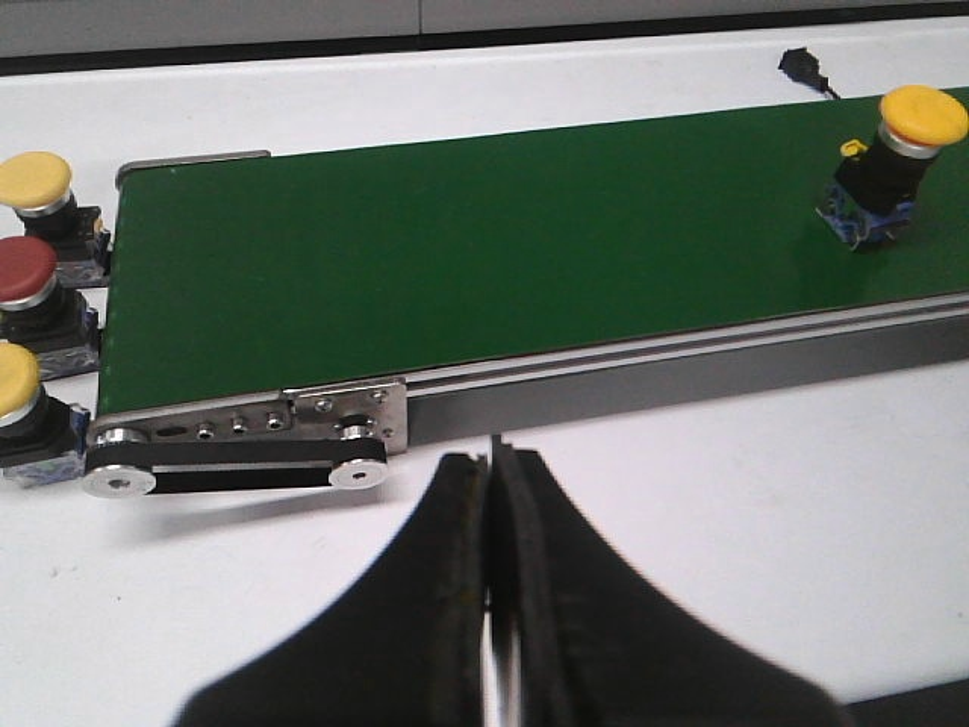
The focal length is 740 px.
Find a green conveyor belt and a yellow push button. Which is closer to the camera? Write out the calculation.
Green conveyor belt: at (335, 265), depth: about 36.3 cm
Yellow push button: at (18, 364), depth: about 31.7 cm
Depths: 31.7 < 36.3
Closer: yellow push button
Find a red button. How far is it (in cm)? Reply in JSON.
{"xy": [28, 261], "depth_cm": 34.8}
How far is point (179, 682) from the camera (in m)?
0.32
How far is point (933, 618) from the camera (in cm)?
34.7
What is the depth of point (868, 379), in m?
0.42
